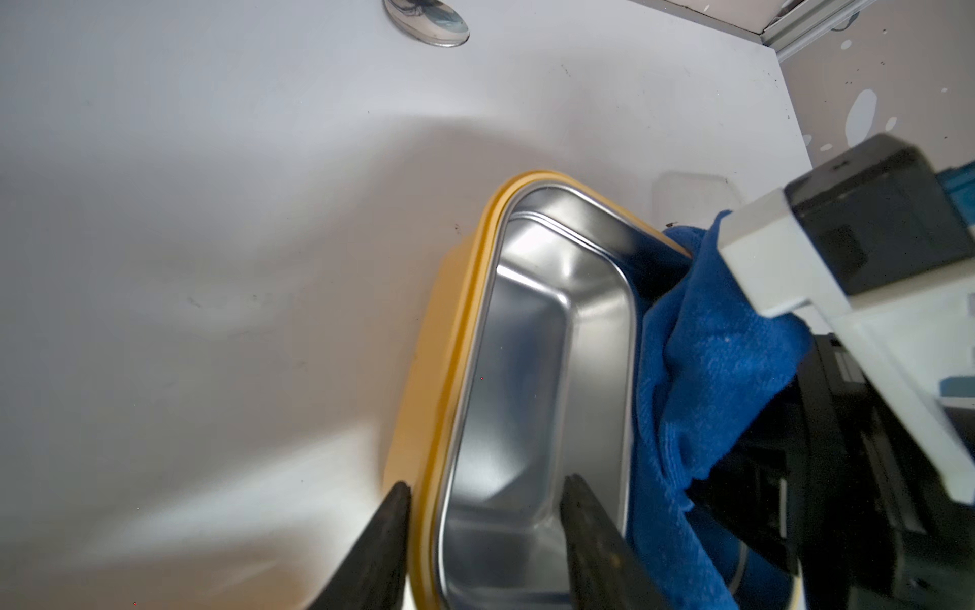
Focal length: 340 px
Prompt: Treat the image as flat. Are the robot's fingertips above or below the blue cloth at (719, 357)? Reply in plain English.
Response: The robot's fingertips appear below the blue cloth at (719, 357) in the image.

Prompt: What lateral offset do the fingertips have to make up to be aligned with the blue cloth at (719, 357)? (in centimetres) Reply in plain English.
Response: 7.9 centimetres to the right.

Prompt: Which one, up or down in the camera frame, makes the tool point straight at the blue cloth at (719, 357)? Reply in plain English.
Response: The gripper should go up.

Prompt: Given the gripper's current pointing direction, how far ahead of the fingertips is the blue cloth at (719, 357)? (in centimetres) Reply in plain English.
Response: The blue cloth at (719, 357): 3.2 centimetres.

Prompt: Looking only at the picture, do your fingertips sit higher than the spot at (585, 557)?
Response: Yes.

